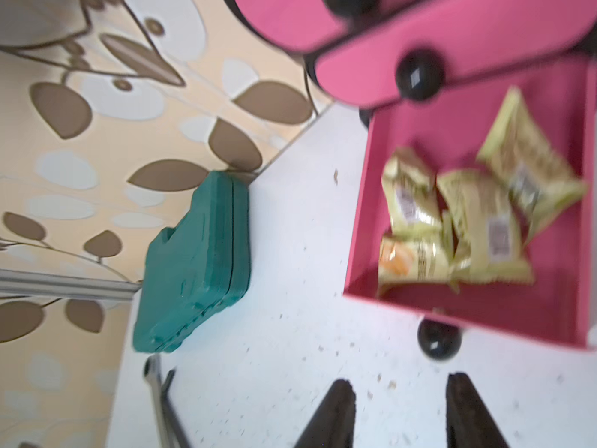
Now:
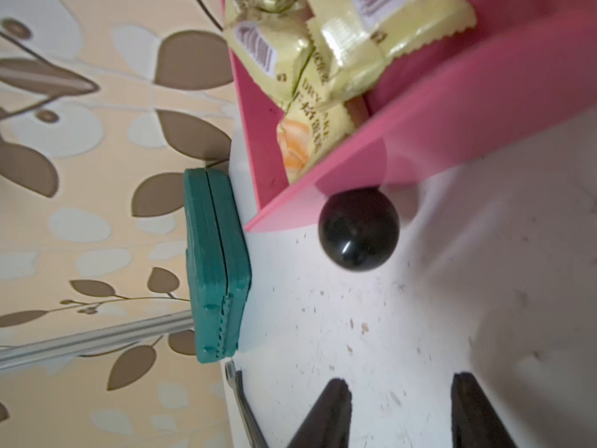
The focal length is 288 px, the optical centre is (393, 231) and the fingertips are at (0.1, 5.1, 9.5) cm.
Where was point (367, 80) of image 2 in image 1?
[477, 280]
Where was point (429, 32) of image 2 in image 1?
[514, 279]
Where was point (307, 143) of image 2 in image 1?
[410, 266]
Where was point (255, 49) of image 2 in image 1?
[405, 206]
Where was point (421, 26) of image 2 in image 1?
[510, 272]
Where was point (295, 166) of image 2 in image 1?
[390, 269]
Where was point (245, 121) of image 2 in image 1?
[356, 218]
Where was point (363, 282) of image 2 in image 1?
[402, 354]
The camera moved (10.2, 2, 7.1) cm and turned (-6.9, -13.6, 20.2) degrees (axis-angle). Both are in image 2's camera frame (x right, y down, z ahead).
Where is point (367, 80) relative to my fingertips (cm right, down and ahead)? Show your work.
Match in image 1: (477, 280)
Lens distortion: small
Without the rotation = (477, 280) rotated by (6.9, 13.6, -20.2) degrees = (563, 201)
Parallax in x = 563 - 367 = 196 px
Pixels from centre = 563 - 393 = 170 px
Depth = (focal length × move right - pixels from centre × move ahead) / parallax = (288 × 10.2 - 170 × 7.1) / 196 = (2937.6 - 1207) / 196 = 1730.6 / 196 = 8.8 cm
Right of the camera ≈ -0.8 cm
Down from the camera ≈ -4.3 cm
Offset = (right, down, depth) - fingertips = (-0.8, -4.3, 8.8) - (0.1, 5.1, 9.5) = (-0.9, -9.4, -0.7) cm
Between the fingers? no
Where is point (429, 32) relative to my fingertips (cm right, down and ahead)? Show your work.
Match in image 1: (514, 279)
Lens distortion: small
Without the rotation = (514, 279) rotated by (6.9, 13.6, -20.2) degrees = (608, 185)
Parallax in x = 608 - 429 = 179 px
Pixels from centre = 608 - 393 = 215 px
Depth = (focal length × move right - pixels from centre × move ahead) / parallax = (288 × 10.2 - 215 × 7.1) / 179 = (2937.6 - 1526.5) / 179 = 1411.1 / 179 = 7.9 cm
Right of the camera ≈ 1.0 cm
Down from the camera ≈ -5.1 cm
Offset = (right, down, depth) - fingertips = (1.0, -5.1, 7.9) - (0.1, 5.1, 9.5) = (0.9, -10.2, -1.6) cm
Between the fingers? no
